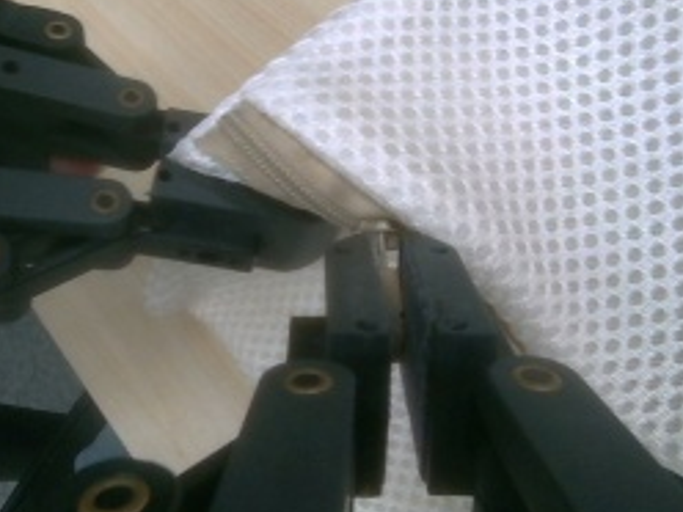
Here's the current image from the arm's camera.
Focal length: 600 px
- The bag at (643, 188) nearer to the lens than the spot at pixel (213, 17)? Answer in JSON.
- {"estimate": true}
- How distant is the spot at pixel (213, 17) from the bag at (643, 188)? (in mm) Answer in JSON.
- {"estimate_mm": 191}
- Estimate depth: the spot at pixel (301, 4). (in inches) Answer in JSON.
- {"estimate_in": 8.9}
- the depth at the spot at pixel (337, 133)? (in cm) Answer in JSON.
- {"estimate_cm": 12.2}
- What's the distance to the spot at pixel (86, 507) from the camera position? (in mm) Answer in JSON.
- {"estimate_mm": 53}
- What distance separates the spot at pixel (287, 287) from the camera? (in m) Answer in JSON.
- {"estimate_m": 0.189}
